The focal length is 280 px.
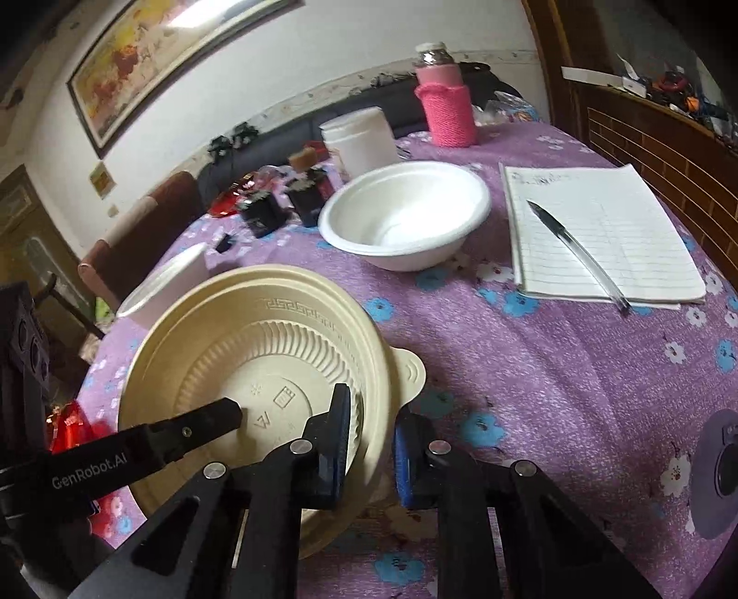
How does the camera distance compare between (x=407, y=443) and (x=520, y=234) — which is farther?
(x=520, y=234)

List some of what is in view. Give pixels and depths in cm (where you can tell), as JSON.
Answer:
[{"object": "lined notebook", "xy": [600, 231], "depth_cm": 16.3}, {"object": "wooden cabinet", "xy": [655, 134]}, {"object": "cream plate", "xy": [258, 369], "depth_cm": 15.9}, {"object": "white jar", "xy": [360, 138], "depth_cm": 28.4}, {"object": "pink-sleeved bottle", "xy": [445, 102], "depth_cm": 31.7}, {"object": "pen", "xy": [577, 249], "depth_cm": 16.4}]

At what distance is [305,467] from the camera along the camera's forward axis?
0.234 ft

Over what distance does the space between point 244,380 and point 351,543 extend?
4.33 inches

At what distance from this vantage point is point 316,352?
151 millimetres

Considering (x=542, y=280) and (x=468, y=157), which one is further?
(x=468, y=157)

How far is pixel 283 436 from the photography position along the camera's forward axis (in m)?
0.136

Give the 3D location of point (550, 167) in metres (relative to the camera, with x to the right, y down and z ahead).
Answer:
(0.228, -0.184, 0.253)

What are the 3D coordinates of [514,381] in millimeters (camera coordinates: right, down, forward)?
(80, 34, 134)

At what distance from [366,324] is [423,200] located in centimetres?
16.9

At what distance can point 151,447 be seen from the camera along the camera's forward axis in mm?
75

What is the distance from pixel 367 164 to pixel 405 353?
282 millimetres

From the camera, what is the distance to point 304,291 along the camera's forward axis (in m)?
0.138

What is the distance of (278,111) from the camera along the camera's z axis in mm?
1243

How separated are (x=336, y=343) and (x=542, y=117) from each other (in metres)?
1.838

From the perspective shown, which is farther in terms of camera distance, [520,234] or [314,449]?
[520,234]

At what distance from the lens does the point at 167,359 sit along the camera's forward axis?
13.8cm

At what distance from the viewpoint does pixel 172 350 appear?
14.1 centimetres
